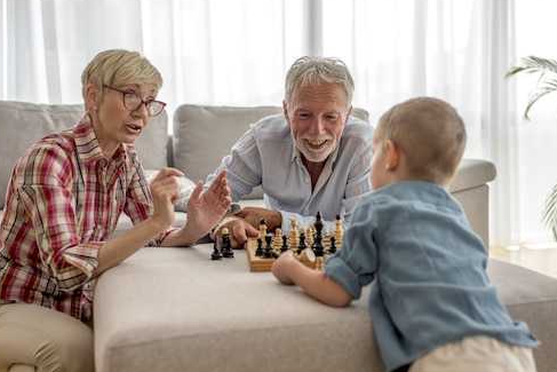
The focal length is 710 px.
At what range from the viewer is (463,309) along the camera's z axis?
4.13ft

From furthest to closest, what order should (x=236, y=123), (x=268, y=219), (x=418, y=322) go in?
(x=236, y=123) > (x=268, y=219) > (x=418, y=322)

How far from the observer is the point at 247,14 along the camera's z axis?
438 centimetres

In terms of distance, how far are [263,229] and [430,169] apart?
646 mm

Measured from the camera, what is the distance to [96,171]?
1899mm

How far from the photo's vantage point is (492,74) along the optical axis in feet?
16.1

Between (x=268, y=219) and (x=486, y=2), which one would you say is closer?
(x=268, y=219)

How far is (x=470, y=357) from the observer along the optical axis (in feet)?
3.99

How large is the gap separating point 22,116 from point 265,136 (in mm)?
1567

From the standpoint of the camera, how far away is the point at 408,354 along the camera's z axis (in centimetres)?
126

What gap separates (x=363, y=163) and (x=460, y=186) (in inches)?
43.5

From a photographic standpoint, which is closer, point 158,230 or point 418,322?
point 418,322

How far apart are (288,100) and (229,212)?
419 millimetres

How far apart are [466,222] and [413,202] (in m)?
0.14

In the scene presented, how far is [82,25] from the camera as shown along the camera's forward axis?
407 centimetres

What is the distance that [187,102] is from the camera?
14.1 feet

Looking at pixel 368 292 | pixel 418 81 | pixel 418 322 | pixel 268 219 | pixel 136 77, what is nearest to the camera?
pixel 418 322

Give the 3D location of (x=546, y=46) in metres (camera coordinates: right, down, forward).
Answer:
(1.93, -1.01, 5.04)

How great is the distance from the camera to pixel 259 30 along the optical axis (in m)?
4.41

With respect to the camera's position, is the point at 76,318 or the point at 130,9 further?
the point at 130,9

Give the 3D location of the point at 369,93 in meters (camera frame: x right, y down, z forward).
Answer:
(0.61, -0.62, 4.69)

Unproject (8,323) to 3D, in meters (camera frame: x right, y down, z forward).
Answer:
(-0.65, 0.33, 1.74)

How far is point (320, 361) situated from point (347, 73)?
111 cm
